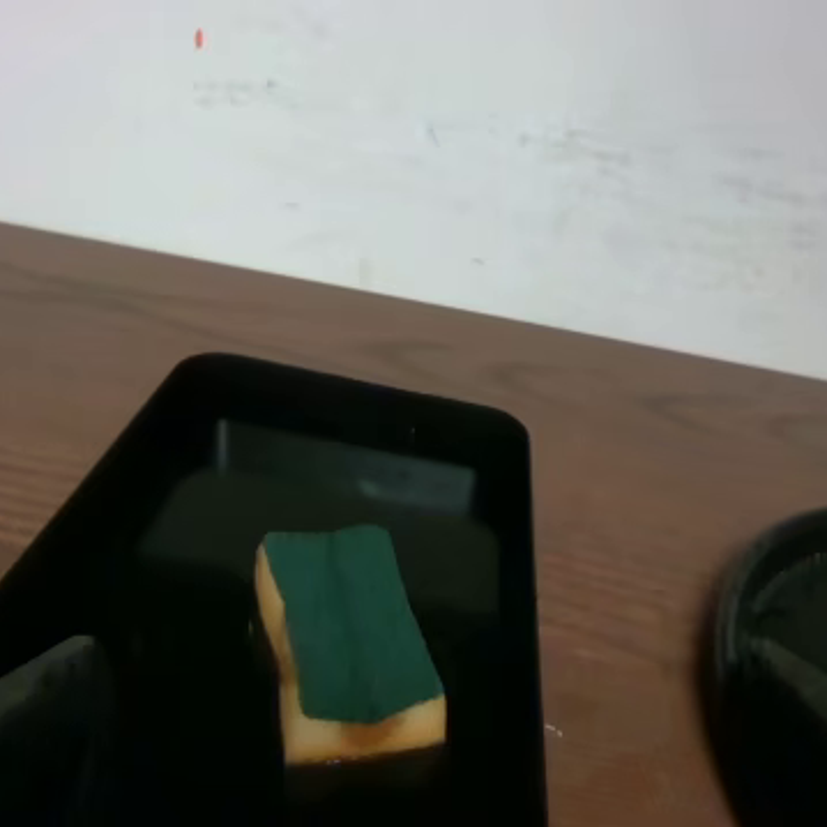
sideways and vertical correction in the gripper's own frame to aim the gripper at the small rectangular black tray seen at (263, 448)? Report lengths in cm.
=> Left 8.5 centimetres and down 12.1 centimetres.
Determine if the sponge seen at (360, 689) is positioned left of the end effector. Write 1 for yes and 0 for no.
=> 1
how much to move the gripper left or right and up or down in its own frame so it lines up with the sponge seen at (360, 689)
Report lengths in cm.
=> Left 2.0 centimetres and down 12.2 centimetres.
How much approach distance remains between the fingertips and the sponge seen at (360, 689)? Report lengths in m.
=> 0.115 metres.
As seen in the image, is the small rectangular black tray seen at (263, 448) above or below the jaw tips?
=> Above.
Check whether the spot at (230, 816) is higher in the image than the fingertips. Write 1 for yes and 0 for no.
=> 0.
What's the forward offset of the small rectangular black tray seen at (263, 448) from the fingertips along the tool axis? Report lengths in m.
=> 0.284 metres.
